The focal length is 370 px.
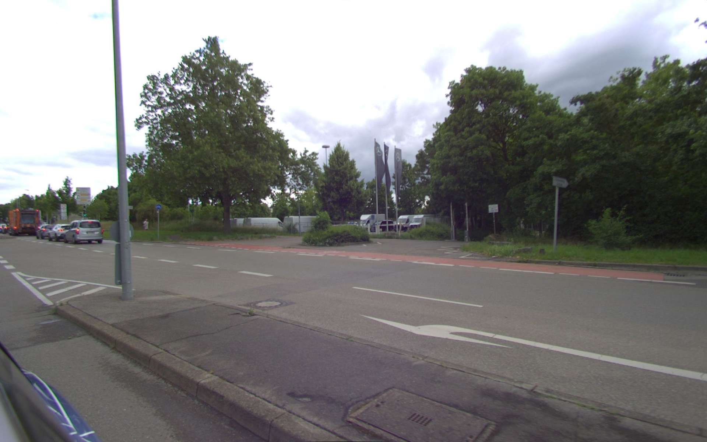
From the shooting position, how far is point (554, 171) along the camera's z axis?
750 inches

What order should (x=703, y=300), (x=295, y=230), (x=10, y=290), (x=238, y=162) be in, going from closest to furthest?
1. (x=703, y=300)
2. (x=10, y=290)
3. (x=238, y=162)
4. (x=295, y=230)

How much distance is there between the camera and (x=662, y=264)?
1130 cm

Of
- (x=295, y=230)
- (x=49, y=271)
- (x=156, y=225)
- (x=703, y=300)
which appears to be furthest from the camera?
(x=156, y=225)

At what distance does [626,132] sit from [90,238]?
3543cm

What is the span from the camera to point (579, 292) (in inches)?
307

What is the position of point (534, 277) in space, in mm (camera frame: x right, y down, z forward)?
(4944, 1495, 9747)

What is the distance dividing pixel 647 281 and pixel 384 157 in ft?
82.0

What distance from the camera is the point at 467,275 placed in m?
10.4

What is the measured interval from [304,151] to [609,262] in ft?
94.6

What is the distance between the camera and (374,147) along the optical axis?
31.3 metres

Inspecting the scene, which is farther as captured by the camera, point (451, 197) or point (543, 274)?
point (451, 197)

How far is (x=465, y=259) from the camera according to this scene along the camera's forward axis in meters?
14.9

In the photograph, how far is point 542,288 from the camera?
27.1 feet

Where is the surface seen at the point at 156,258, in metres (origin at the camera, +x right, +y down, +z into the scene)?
(-9.22, 1.79, 17.71)

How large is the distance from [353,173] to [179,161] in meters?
19.0

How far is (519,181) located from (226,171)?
20747 mm

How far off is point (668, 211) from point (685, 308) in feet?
49.2

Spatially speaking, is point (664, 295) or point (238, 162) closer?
point (664, 295)

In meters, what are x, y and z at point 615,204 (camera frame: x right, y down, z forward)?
(13.94, -0.79, 19.15)

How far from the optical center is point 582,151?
2037 centimetres

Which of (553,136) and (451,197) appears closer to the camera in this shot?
(553,136)

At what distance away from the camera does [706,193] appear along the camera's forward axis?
60.3 feet
